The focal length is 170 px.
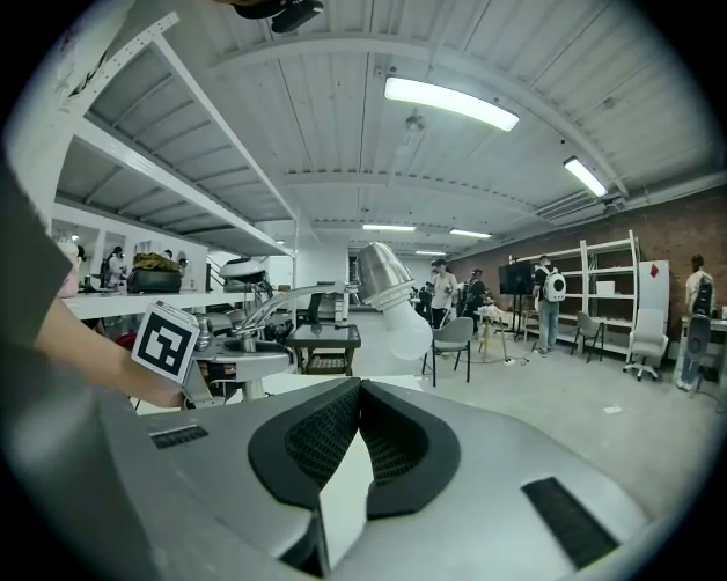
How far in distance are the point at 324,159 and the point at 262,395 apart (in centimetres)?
271.7

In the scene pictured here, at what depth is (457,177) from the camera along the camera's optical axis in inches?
90.55

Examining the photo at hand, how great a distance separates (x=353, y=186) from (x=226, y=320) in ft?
9.083

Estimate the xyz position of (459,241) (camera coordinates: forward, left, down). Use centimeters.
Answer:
(447.6, -269.1, -138.5)

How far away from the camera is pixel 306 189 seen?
9.085 feet

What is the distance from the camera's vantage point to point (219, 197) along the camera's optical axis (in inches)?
44.82

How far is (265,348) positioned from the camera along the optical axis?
22.6 centimetres

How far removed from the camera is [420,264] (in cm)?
509.9

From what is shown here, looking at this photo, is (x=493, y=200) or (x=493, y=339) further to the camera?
(x=493, y=339)

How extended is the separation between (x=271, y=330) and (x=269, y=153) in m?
2.247

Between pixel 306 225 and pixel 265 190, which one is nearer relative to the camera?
pixel 265 190

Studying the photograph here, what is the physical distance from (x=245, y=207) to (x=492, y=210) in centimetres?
445.5

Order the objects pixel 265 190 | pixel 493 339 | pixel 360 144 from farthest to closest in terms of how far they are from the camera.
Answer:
1. pixel 493 339
2. pixel 360 144
3. pixel 265 190

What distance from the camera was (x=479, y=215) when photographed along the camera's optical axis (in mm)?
3515

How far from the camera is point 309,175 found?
232.0 centimetres

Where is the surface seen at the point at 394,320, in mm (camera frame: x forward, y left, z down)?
(168, -30, 29)

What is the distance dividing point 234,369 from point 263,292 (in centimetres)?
112.2

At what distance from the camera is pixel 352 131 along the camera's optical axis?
1.574m

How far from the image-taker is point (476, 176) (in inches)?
85.80

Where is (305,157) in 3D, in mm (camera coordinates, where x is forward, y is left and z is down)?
(1991, 800, -1818)

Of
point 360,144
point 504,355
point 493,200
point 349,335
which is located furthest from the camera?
point 493,200

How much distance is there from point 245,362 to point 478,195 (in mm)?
3657

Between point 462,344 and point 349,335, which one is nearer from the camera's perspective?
point 349,335
